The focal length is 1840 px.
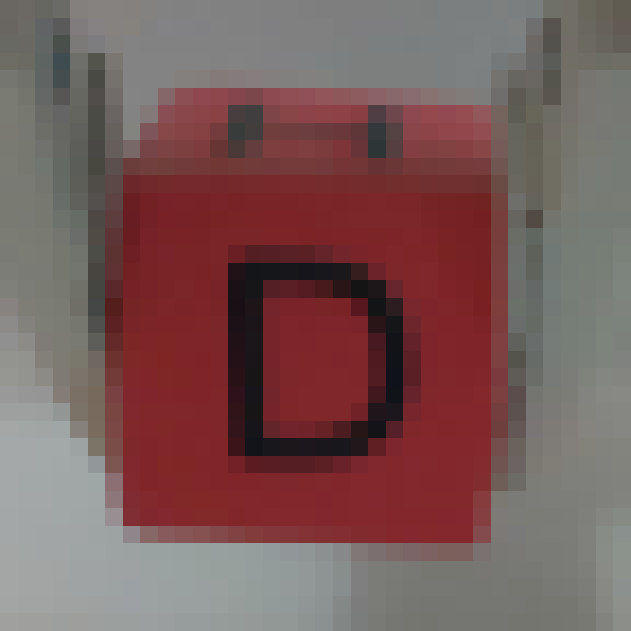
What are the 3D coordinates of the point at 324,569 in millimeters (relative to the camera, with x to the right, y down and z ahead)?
(1, 40, 288)

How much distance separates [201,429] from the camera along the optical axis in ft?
0.57

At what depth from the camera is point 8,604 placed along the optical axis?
279 mm

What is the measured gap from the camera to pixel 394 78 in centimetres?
29.2

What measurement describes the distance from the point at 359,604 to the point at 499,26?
0.09 meters

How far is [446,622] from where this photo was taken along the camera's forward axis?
282 millimetres

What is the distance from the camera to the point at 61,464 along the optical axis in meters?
0.30

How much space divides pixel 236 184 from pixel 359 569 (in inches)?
5.30

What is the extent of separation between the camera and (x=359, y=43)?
289 mm

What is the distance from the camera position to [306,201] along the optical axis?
16.5cm

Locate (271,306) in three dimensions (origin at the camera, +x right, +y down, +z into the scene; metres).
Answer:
(-0.004, -0.001, 0.169)

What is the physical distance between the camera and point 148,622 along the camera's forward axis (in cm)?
27.8

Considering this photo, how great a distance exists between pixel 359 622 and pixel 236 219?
12.8cm

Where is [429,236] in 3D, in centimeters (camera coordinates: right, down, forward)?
(1.0, -0.7, 16.6)

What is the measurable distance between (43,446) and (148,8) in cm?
7.3

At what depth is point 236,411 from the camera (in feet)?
0.57
